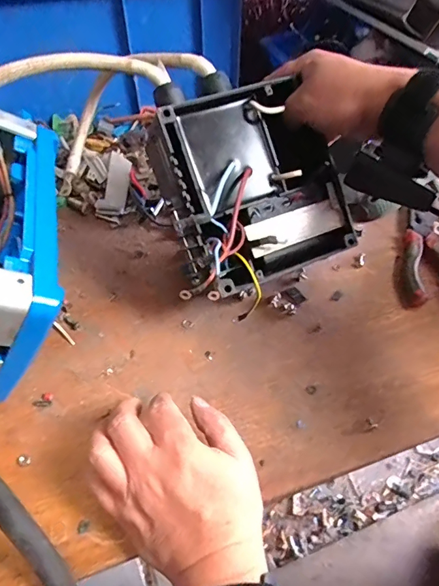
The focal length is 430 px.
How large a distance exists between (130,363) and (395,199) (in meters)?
0.257

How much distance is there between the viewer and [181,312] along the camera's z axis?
0.405 meters

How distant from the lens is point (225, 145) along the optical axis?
358 mm

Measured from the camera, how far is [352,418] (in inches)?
13.54

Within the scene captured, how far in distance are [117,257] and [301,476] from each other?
274 mm

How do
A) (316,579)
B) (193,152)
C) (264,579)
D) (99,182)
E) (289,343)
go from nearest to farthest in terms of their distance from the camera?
(264,579) → (193,152) → (289,343) → (99,182) → (316,579)

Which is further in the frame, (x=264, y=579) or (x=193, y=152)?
(x=193, y=152)

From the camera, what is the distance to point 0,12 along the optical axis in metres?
0.484

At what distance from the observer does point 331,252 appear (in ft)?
1.225

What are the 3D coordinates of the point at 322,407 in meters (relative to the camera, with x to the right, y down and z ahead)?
(0.083, 0.093, 0.351)

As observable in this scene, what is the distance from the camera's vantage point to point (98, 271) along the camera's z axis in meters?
0.441

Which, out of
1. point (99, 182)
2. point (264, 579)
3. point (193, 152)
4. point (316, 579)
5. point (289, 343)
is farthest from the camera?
point (316, 579)

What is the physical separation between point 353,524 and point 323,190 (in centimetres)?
80.7

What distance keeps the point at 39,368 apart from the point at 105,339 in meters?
0.059

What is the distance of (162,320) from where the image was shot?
402 mm

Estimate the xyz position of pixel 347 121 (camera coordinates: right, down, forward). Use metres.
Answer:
(0.097, -0.131, 0.331)

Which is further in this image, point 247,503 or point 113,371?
point 113,371

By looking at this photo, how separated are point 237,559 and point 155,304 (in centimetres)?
22.5

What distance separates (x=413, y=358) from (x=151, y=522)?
25.3 centimetres

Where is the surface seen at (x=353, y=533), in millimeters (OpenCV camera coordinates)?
(273, 491, 888)

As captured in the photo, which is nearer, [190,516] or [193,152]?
[190,516]

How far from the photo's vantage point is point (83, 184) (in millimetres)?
505

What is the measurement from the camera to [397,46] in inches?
19.21
